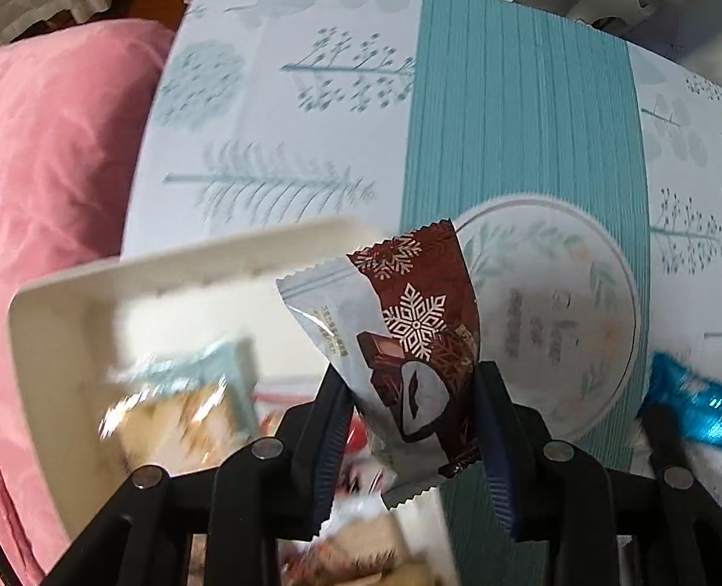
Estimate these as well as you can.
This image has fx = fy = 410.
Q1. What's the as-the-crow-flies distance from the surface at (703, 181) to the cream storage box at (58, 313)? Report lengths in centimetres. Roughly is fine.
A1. 60

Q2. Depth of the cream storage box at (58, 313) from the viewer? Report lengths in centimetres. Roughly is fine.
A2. 23

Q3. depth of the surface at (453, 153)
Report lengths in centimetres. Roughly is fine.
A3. 29

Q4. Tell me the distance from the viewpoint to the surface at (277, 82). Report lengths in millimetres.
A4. 290

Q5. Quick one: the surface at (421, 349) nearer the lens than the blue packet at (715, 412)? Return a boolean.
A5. true

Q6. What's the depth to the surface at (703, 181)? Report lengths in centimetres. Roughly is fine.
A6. 31

